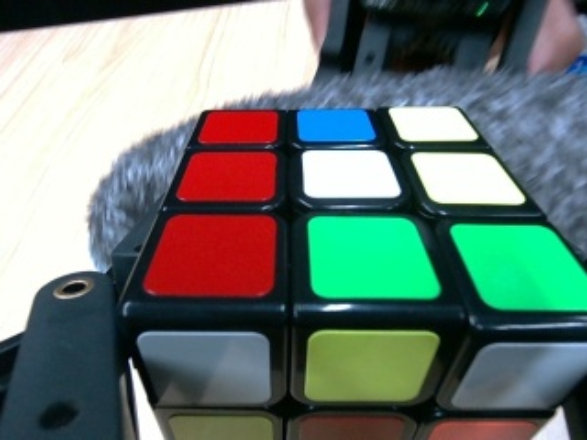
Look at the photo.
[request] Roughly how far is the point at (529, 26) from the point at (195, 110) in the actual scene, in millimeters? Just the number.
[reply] 257
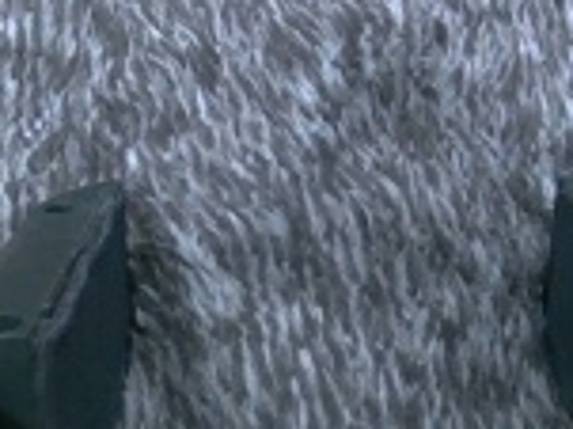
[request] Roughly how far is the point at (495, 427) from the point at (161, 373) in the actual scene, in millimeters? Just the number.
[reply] 36
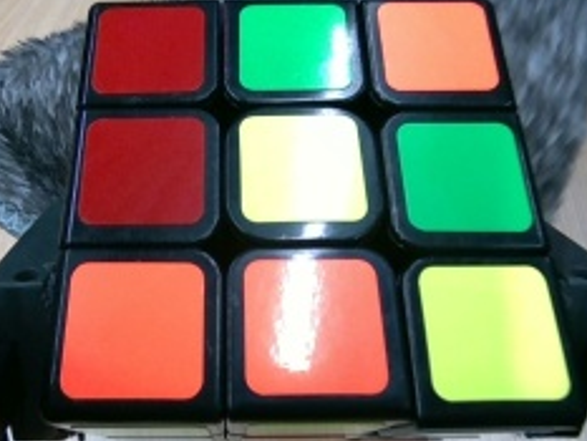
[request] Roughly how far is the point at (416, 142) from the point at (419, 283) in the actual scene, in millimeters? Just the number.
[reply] 21
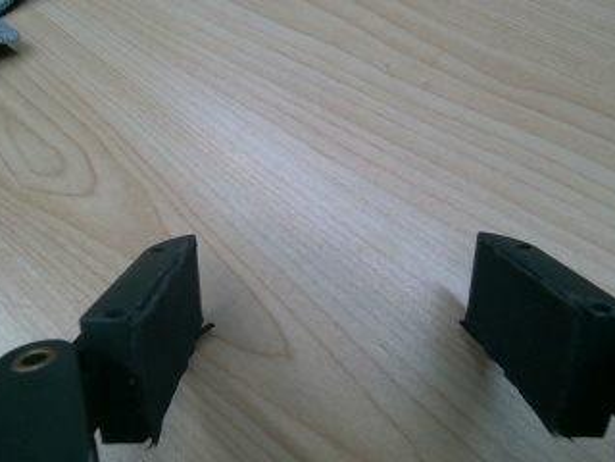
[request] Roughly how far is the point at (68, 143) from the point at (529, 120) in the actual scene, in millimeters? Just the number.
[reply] 154
